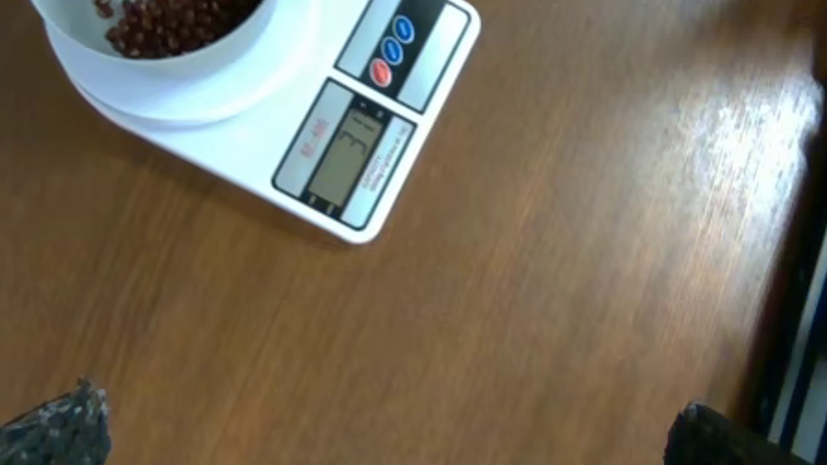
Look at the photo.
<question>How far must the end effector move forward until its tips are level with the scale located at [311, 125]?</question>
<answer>approx. 24.2 cm</answer>
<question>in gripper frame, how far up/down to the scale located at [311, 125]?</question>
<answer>2.4 cm down</answer>
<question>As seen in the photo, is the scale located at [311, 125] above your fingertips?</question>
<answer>yes</answer>
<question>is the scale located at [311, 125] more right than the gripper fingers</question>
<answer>no</answer>
